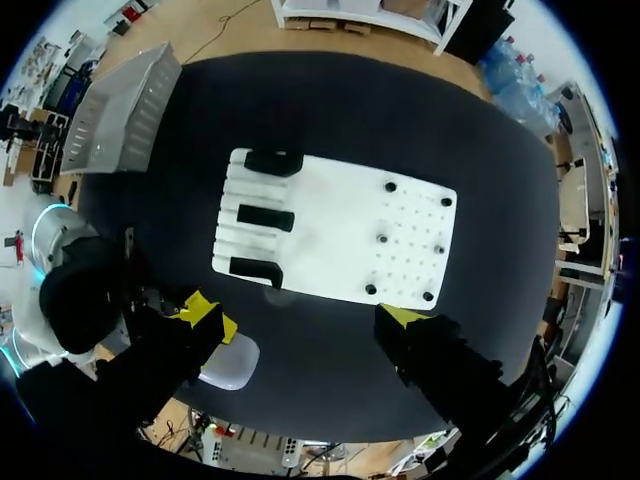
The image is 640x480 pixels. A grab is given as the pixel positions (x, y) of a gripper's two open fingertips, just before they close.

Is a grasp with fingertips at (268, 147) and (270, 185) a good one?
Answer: Yes

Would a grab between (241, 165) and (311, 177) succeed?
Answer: Yes

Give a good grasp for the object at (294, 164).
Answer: [[270, 185], [281, 147]]

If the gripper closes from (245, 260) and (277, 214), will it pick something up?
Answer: No

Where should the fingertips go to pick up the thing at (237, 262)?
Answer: [[258, 284], [262, 250]]

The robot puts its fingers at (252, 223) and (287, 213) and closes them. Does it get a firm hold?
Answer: No

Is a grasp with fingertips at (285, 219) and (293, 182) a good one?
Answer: No

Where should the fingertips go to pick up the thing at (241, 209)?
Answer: [[266, 236], [273, 199]]

